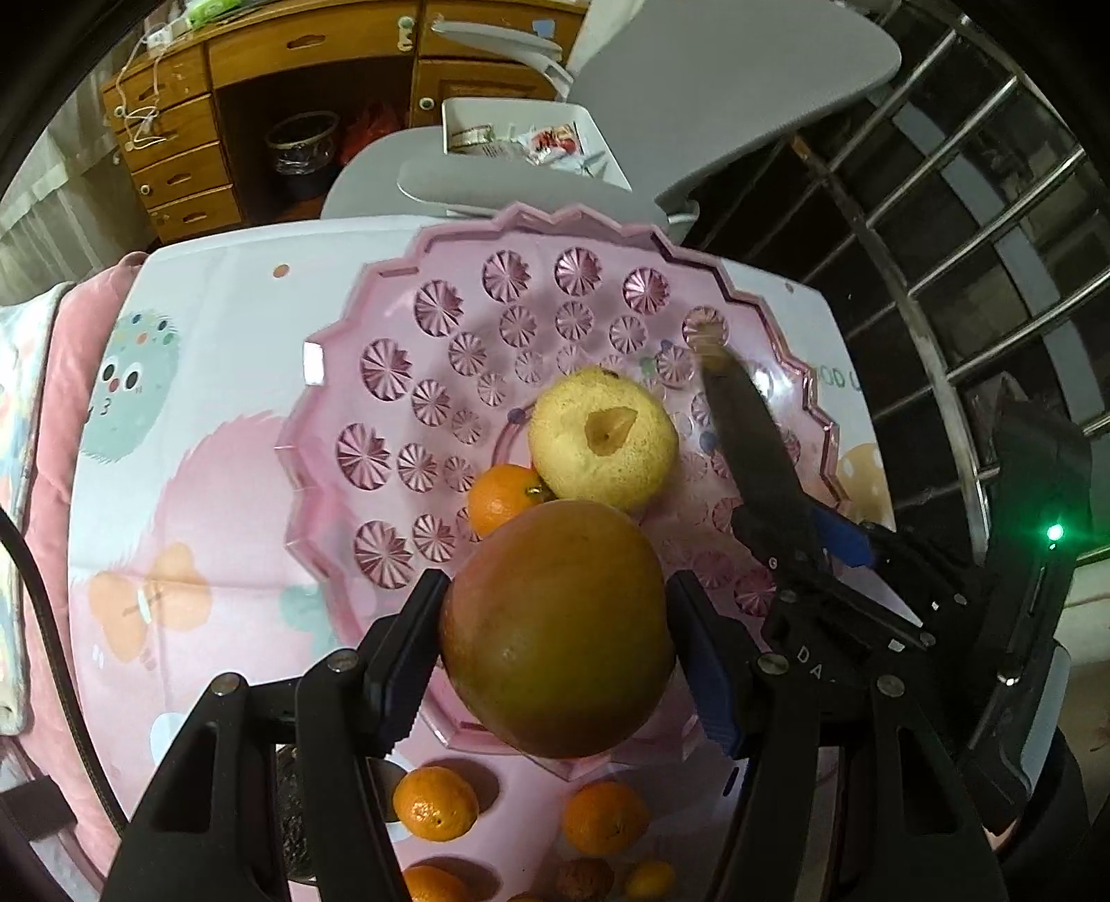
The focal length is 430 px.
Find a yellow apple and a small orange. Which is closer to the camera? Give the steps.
Yellow apple: pixel (603, 440), depth: about 18.4 cm
Small orange: pixel (433, 800), depth: about 14.3 cm
Comparison: 14.3 < 18.4
Answer: small orange
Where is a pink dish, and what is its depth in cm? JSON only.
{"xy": [445, 345], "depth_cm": 20.6}
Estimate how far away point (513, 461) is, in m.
0.23
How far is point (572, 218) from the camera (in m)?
0.21
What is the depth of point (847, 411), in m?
0.32
